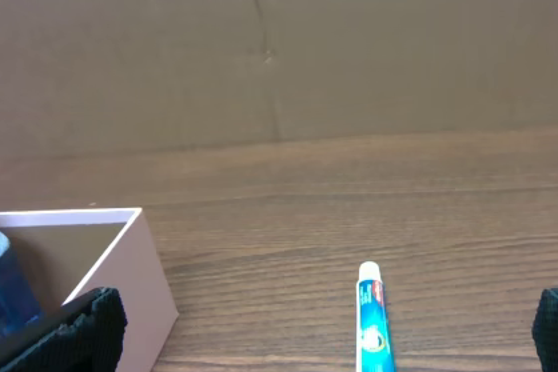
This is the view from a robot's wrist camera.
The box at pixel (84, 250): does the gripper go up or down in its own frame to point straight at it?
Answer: down
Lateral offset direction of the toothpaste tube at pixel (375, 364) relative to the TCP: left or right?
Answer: right
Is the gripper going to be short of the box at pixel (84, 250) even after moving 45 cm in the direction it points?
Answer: No
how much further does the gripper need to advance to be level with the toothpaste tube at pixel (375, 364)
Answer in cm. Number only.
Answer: 12.2
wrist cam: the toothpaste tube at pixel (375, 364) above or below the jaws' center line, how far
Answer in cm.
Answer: down: 16.3
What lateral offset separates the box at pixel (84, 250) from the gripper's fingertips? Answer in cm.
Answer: left: 18.2
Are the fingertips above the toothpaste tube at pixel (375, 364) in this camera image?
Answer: Yes
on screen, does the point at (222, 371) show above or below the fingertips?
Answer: Below
